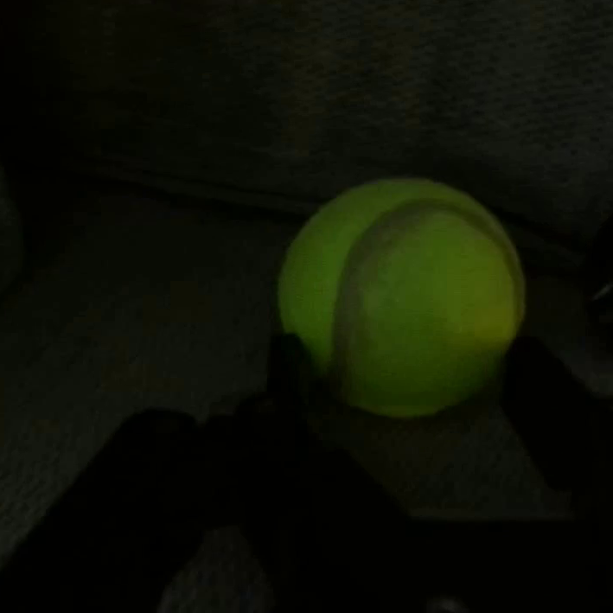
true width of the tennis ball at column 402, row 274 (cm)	5.8
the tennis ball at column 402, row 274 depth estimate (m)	0.146
